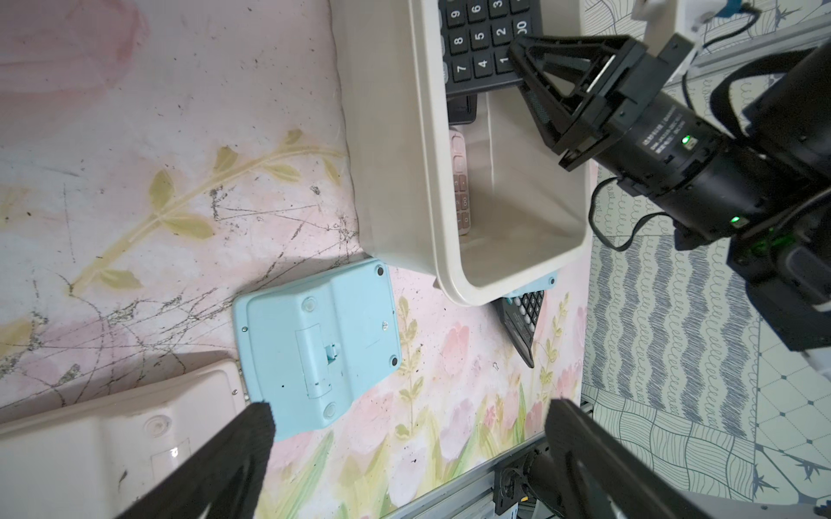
For the TCP to aim directly at the calculator seen at column 480, row 24, the required in-plane correction is 5.8 centimeters right and 13.7 centimeters up.
The gap from the gripper tips to the storage box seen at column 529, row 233 is around 27.8 centimeters.
Projected onto the approach axis, the distance from the fingertips to the calculator seen at column 480, row 24 comes to 23.0 centimeters.
